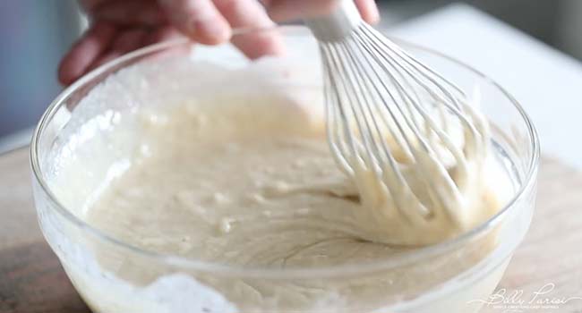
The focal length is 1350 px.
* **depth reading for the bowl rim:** 0.593 metres
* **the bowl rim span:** 0.220 metres
